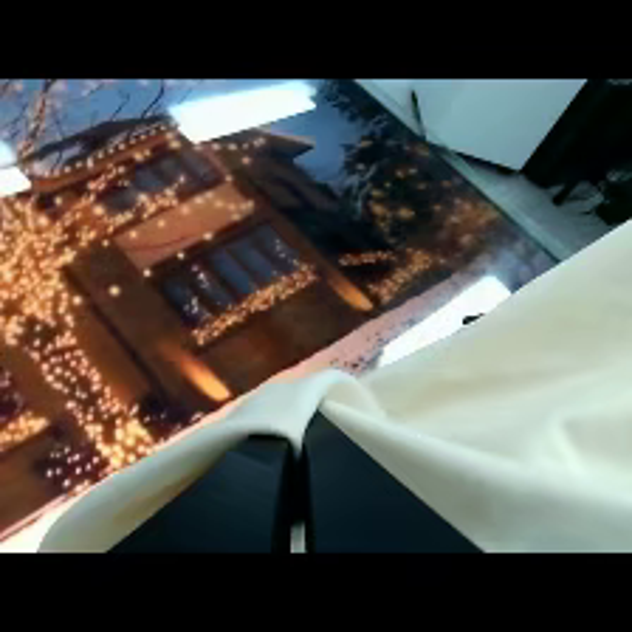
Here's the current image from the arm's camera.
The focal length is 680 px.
Which would the camera see as farther away: the surface at <190, 416> or the surface at <18, 500>?
Answer: surface at <190, 416>
At what distance from the camera does the surface at <102, 458> appear? Answer in meters.
Answer: 0.617
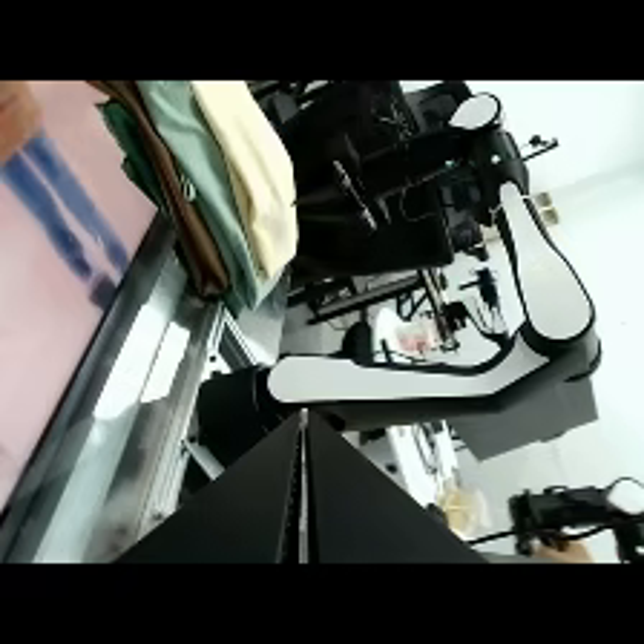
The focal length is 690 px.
Which would the camera see as farther away: the surface at <173, 352> or the surface at <242, 306>?
Answer: surface at <242, 306>
At what distance from the camera does the surface at <214, 268> appear? Answer in meters.
Answer: 0.861
